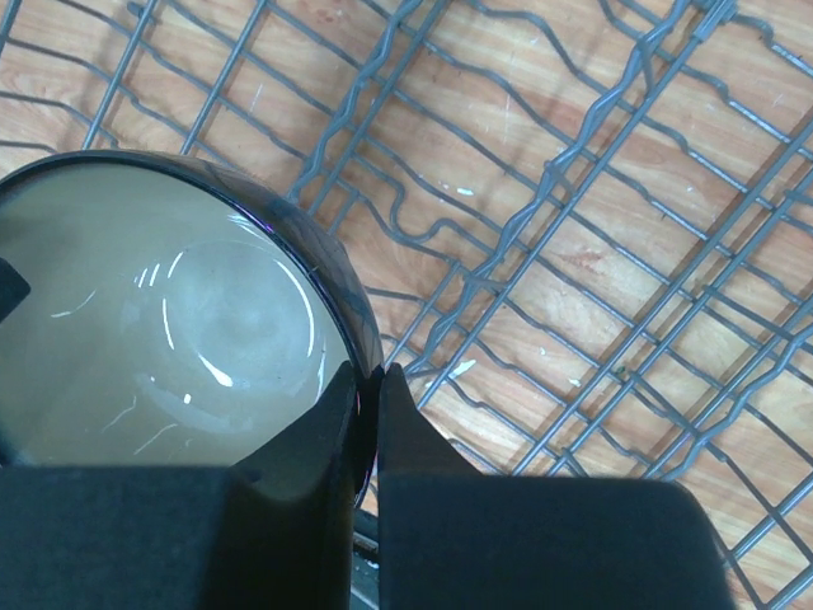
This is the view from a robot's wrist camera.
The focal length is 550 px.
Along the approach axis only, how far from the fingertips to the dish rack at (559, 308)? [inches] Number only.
4.5
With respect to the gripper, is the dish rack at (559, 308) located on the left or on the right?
right
